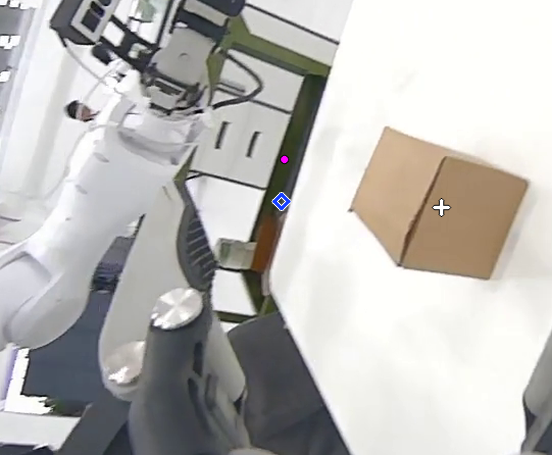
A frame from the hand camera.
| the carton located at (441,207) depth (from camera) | 31 cm |
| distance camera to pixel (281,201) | 136 cm |
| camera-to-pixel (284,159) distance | 138 cm |
